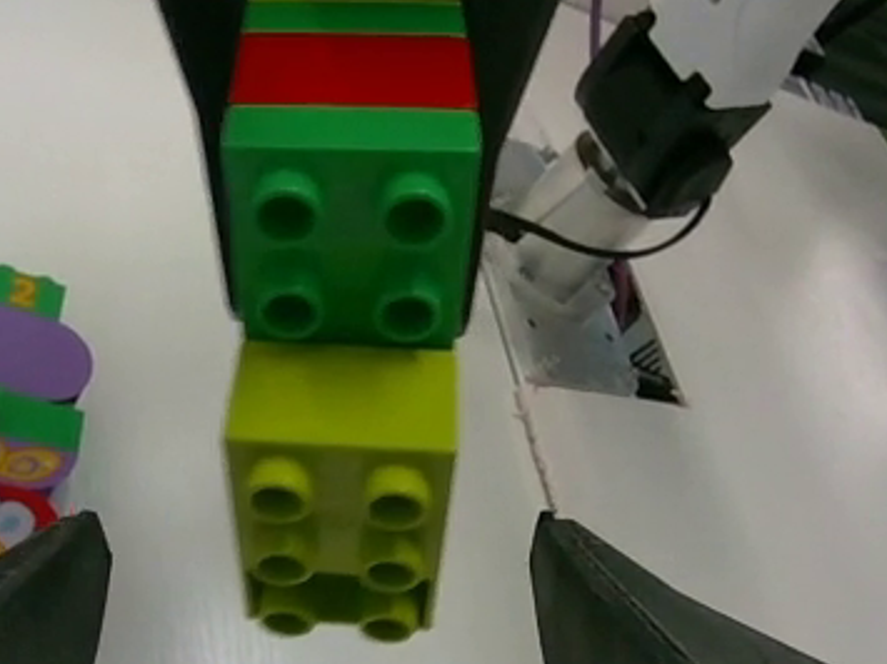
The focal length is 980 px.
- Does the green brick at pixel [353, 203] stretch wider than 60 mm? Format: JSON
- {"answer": false}
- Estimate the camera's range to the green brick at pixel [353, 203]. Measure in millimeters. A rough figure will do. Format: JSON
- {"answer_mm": 125}
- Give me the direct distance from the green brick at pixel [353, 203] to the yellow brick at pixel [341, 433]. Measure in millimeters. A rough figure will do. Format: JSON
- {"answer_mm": 30}
